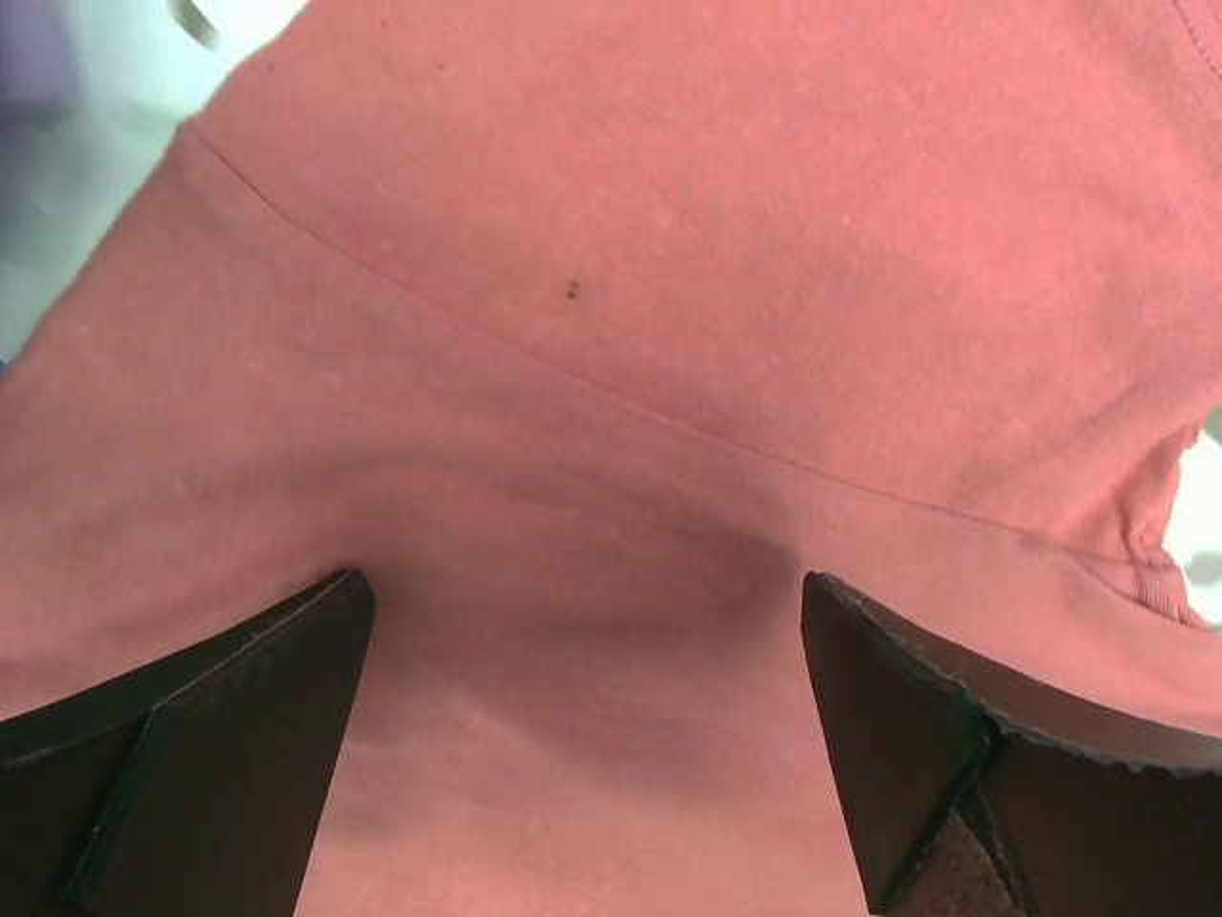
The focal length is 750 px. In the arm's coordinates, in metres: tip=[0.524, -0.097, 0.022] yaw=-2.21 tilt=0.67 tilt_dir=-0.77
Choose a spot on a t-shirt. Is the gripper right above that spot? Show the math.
T-shirt: at (587, 323)
Going straight down, the gripper lands at: (579, 576)
Gap right in the picture ~ 0.001 m
Gap up in the picture ~ 0.052 m
Picture right, in the arm's axes = (cos(yaw), sin(yaw)) = (cos(-2.21), sin(-2.21)) = (-0.597, -0.803)
Picture up, in the arm's axes = (-sin(yaw), cos(yaw)) = (0.803, -0.597)
Move = gap right * picture right + gap up * picture up = 0.001 * (-0.597, -0.803) + 0.052 * (0.803, -0.597) = (0.041, -0.032) m
New position = tip + move = (0.524, -0.097) + (0.041, -0.032) = (0.565, -0.129) m
Distance to move = sqrt(0.041**2 + (-0.032)**2) = 0.052 m
Lined up (within 0.02 m)? 0.052 >= 0.02, so no
